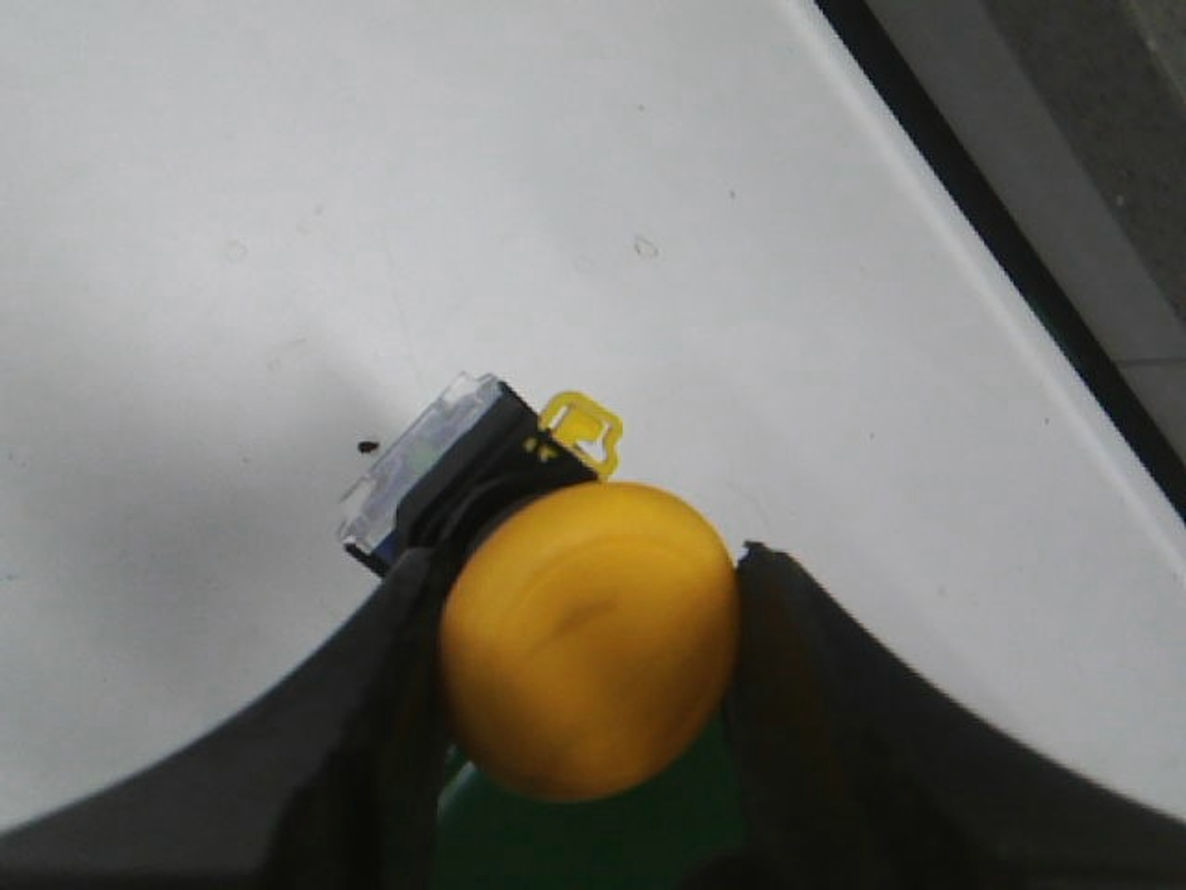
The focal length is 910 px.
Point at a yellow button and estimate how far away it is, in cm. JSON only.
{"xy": [590, 620], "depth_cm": 10.9}
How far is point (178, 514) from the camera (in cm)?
24.2
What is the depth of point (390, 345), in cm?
26.6
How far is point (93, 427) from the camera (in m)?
0.234
